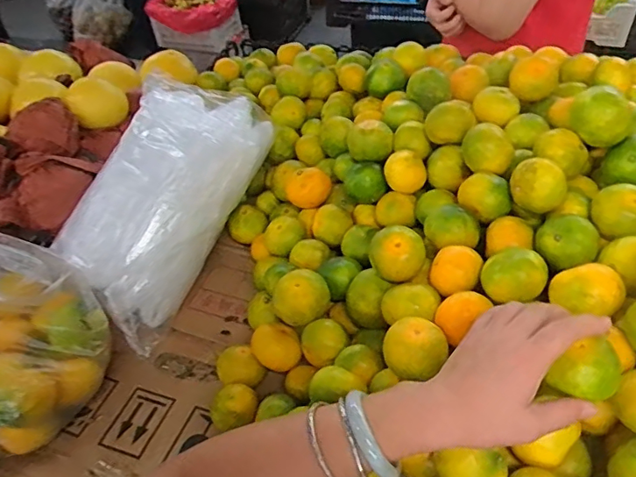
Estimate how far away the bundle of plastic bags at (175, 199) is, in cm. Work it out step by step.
Edge pixels: (249, 99), (119, 329)
Physical size ≈ 33.9 cm
Size in the image = √((249 − 119)² + (329 − 99)²) = 264 px
Focal length ≈ 510 px
Depth = focal length × physical size ÷ size in the image = 510 × 33.9 ÷ 264 = 65.5 cm
